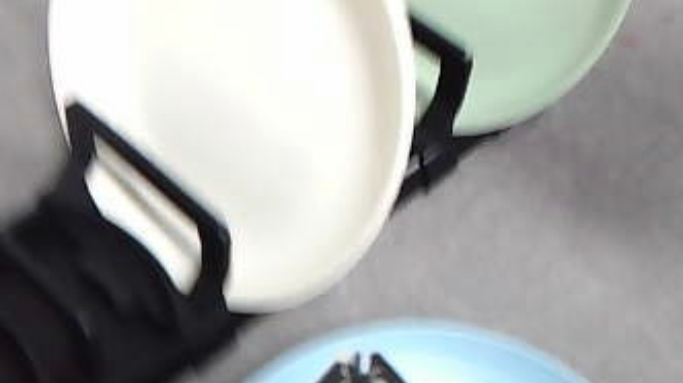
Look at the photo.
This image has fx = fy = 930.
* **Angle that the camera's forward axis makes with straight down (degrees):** 40°
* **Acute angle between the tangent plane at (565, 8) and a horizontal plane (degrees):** 56°
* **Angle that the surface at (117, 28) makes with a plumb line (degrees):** 29°
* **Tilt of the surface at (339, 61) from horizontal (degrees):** 69°
